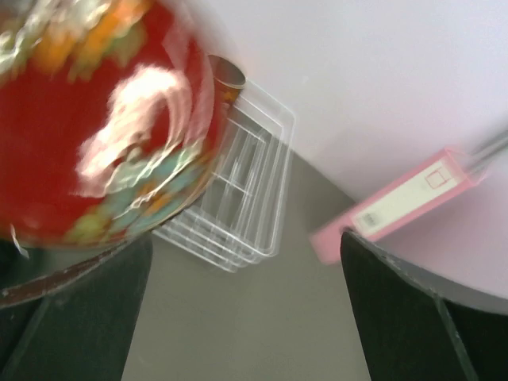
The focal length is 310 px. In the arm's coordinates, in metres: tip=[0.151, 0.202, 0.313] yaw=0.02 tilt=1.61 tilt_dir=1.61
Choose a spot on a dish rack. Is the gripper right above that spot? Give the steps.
Dish rack: at (230, 228)
Going straight down, the gripper lands at: (109, 370)
Error right in the image ~ 0.139 m
Error up in the image ~ 0.245 m
Image right, in the arm's axes = (cos(yaw), sin(yaw)) = (cos(0.02), sin(0.02)) = (1.000, 0.020)
Image up, in the arm's axes = (-sin(yaw), cos(yaw)) = (-0.020, 1.000)
Move = error right * image right + error up * image up = 0.139 * (1.000, 0.020) + 0.245 * (-0.020, 1.000) = (0.134, 0.248) m
New position = tip + move = (0.151, 0.202) + (0.134, 0.248) = (0.285, 0.450) m
Distance to move = sqrt(0.134**2 + 0.248**2) = 0.282 m
Lined up (within 0.02 m)? 0.282 >= 0.02, so no
